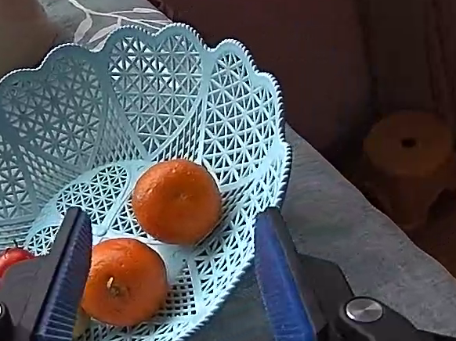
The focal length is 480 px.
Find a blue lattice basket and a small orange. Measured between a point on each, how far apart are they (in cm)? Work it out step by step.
Blue lattice basket: pixel (66, 133), depth ≈ 30.1 cm
Small orange: pixel (175, 200), depth ≈ 20.9 cm
Gap in the image plane ≈ 7.2 cm
Depth gap = 30.1 - 20.9 = 9.2 cm
Straight-line distance = √(gap in the image plane² + depth gap²) = √(7.2² + 9.2²) = 11.7 cm
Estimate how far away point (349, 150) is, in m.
1.103
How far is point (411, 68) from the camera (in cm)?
87.4
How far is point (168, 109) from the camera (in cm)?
27.9
